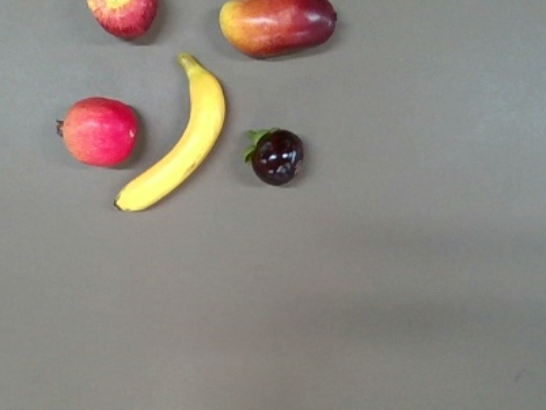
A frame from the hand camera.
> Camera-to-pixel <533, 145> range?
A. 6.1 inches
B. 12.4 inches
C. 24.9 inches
C. 24.9 inches
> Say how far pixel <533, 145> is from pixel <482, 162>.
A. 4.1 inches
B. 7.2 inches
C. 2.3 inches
C. 2.3 inches
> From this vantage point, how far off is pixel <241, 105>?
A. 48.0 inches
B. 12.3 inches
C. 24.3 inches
C. 24.3 inches
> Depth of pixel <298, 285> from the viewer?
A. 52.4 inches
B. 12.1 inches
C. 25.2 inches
C. 25.2 inches
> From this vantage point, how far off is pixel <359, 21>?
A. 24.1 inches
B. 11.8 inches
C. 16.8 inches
A. 24.1 inches
